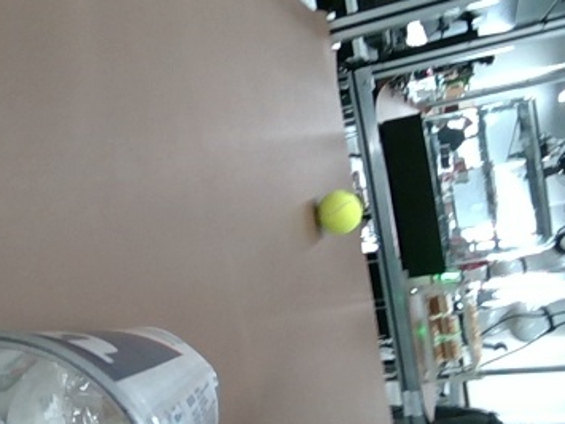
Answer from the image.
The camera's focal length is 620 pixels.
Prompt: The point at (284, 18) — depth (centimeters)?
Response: Close to 98.1 cm.

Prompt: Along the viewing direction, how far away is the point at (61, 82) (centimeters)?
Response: The camera is 37.4 cm from the point at (61, 82).

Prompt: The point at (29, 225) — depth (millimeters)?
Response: I'd estimate 322 mm.

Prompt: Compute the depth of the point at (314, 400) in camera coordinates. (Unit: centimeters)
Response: It's 80.4 cm away.

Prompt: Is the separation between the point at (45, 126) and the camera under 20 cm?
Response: Nope

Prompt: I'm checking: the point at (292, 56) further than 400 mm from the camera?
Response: Yep

